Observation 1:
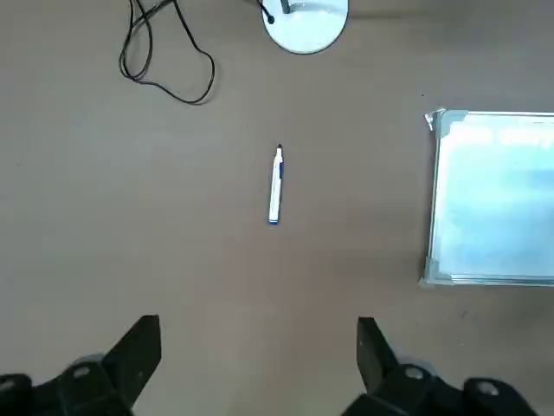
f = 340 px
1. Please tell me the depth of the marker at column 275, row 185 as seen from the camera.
Maybe 58.0 centimetres.
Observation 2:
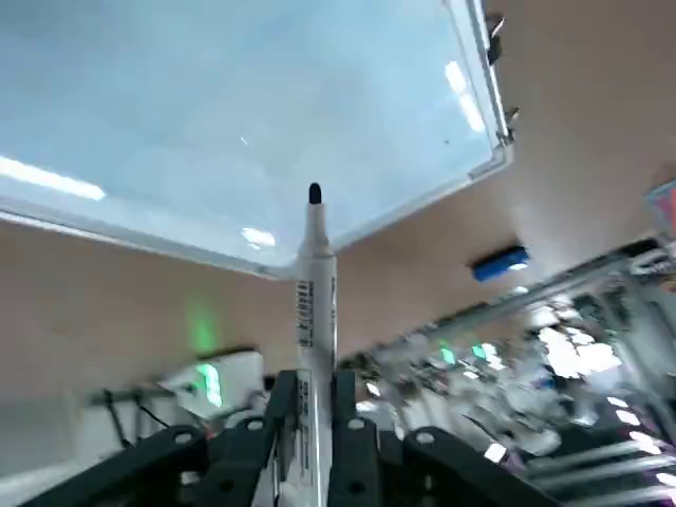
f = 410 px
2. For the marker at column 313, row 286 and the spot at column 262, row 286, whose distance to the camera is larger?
The more distant is the spot at column 262, row 286.
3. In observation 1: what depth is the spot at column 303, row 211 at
I'd estimate 58.9 centimetres.
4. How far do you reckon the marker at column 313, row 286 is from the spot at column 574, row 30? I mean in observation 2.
My estimate is 26.5 centimetres.
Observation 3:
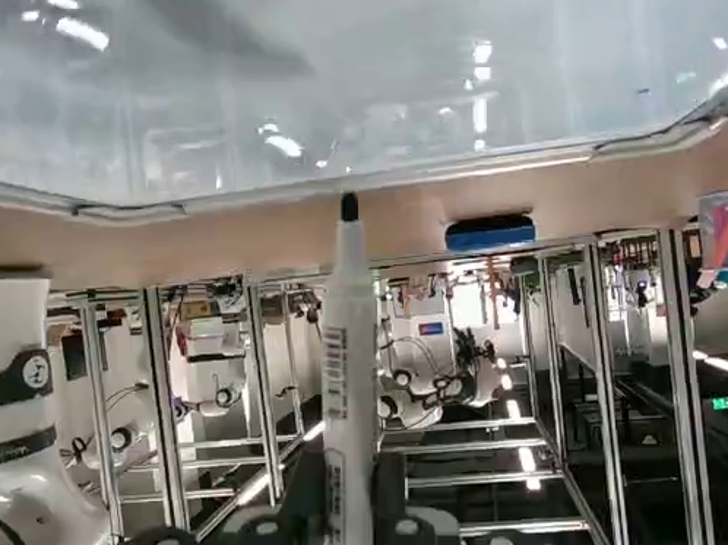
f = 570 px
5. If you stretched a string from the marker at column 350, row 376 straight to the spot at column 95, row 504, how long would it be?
Around 74.2 centimetres.
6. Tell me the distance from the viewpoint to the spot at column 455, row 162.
Estimated at 27.3 centimetres.
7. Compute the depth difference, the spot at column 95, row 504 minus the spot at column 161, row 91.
About 57.9 centimetres further away.
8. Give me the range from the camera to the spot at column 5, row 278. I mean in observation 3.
It's 63.1 centimetres away.
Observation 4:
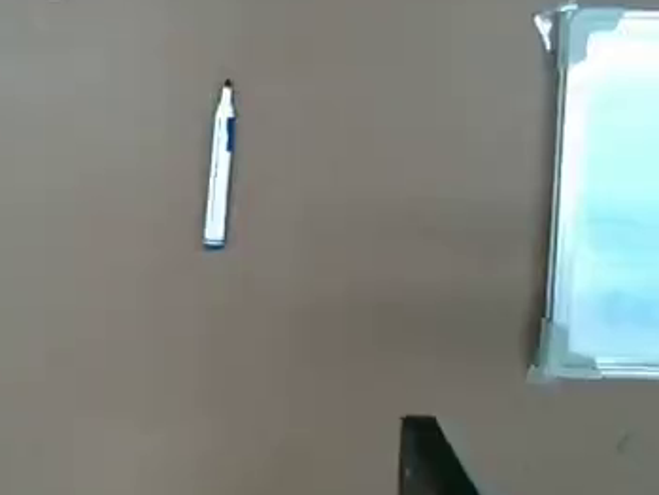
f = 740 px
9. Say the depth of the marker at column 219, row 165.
Maybe 58.3 centimetres.
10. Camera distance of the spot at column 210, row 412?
Maybe 62.0 centimetres.
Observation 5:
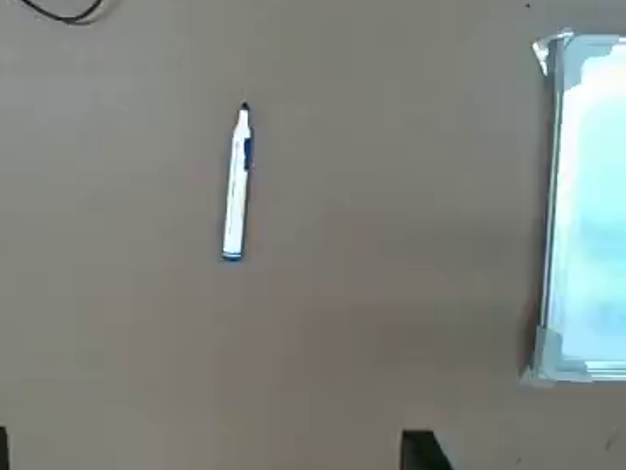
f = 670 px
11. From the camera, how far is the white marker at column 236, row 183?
The depth is 57.4 centimetres.
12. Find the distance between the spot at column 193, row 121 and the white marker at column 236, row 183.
That's roughly 6.6 centimetres.
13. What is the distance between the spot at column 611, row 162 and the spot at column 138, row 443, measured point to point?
I'd say 48.3 centimetres.
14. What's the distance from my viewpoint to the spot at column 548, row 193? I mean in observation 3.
I'd say 49.9 centimetres.
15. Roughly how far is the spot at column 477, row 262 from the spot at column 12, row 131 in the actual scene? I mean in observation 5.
Close to 42.4 centimetres.
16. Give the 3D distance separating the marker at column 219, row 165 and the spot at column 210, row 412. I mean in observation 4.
About 20.8 centimetres apart.
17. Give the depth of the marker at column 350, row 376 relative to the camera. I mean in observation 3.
It's roughly 13.6 centimetres from the lens.
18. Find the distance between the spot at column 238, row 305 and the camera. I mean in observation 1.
61.2 centimetres.
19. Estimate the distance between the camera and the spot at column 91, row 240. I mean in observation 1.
Approximately 60.8 centimetres.
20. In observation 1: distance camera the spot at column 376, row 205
Around 58.4 centimetres.
